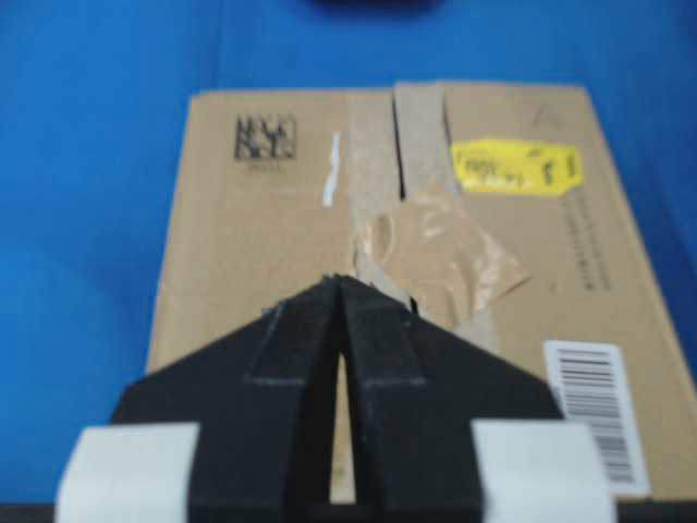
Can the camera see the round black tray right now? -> No.
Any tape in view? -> Yes.
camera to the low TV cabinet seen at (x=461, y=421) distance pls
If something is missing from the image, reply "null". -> null
